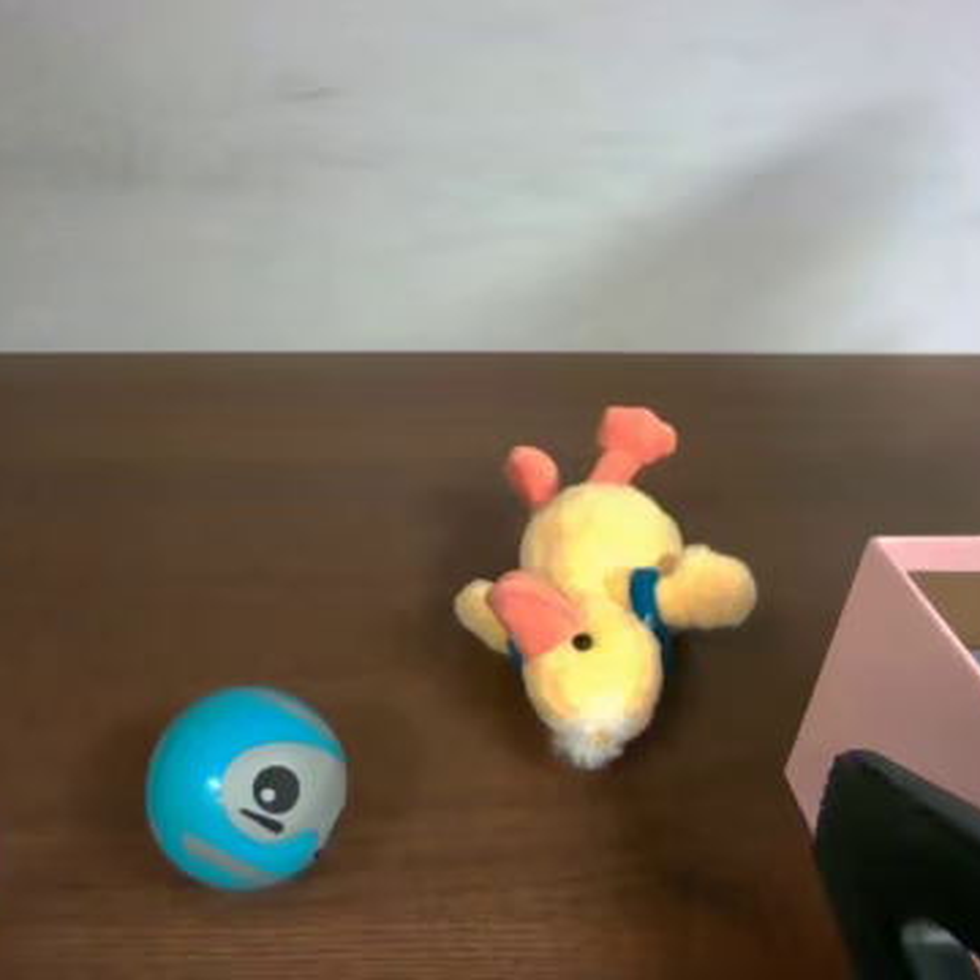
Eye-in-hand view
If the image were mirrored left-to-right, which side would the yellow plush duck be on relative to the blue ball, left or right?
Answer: Left
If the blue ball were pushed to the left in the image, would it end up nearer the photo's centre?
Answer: No
